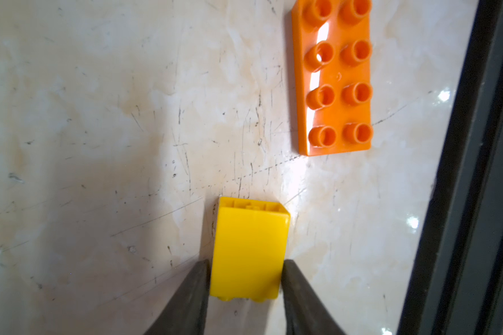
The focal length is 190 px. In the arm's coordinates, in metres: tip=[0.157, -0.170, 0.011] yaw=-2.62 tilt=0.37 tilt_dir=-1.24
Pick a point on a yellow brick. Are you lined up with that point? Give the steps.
Yellow brick: pixel (249, 248)
Going straight down, the gripper lands at: (241, 271)
Gap right in the image ≈ 0.002 m
Gap up in the image ≈ 0.018 m
Image right, in the arm's axes = (cos(yaw), sin(yaw)) = (cos(-2.62), sin(-2.62)) = (-0.867, -0.498)
Image up, in the arm's axes = (-sin(yaw), cos(yaw)) = (0.498, -0.867)
Move = gap right × image right + gap up × image up = 0.002 × (-0.867, -0.498) + 0.018 × (0.498, -0.867) = (0.007, -0.017) m
Target = tip + move = (0.157, -0.170) + (0.007, -0.017) = (0.164, -0.187) m
Length of the move = √(0.007² + (-0.017)²) = 0.018 m
Lined up (within 0.02 m)? 0.018 < 0.02, so yes
